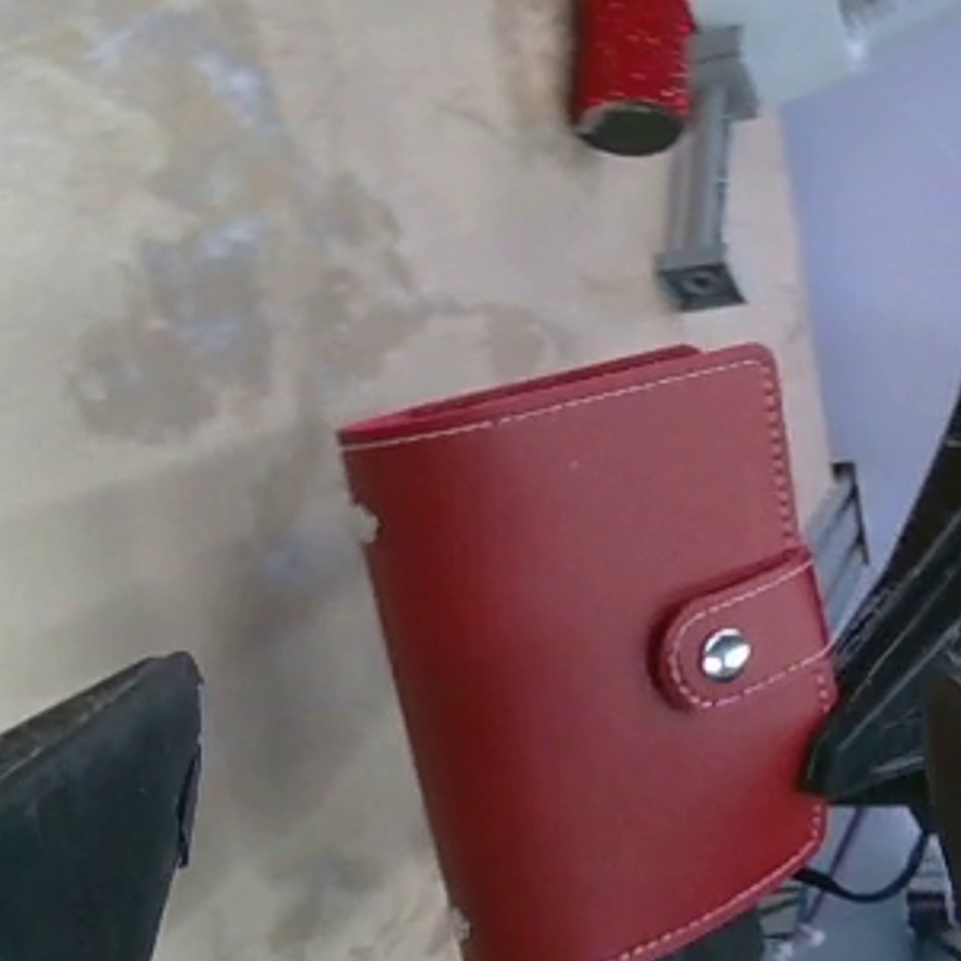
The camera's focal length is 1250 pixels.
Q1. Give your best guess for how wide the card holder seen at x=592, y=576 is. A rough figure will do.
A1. 3 inches

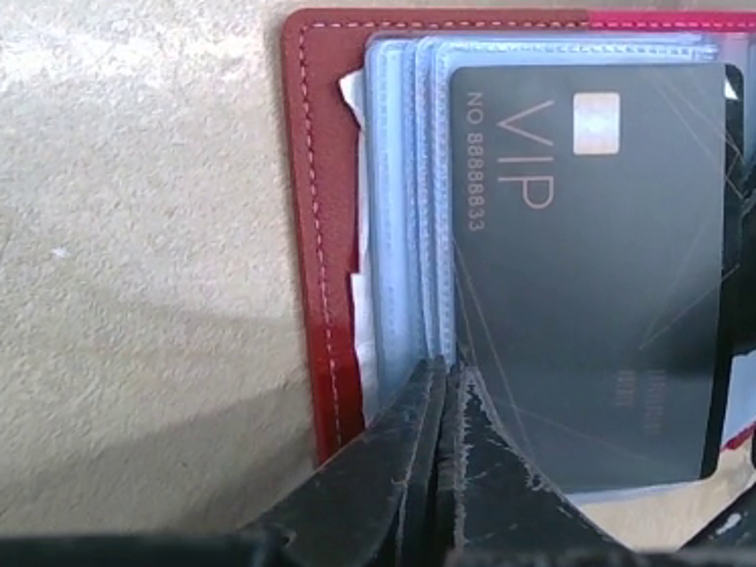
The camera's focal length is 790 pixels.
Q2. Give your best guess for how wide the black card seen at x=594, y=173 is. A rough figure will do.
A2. 2 inches

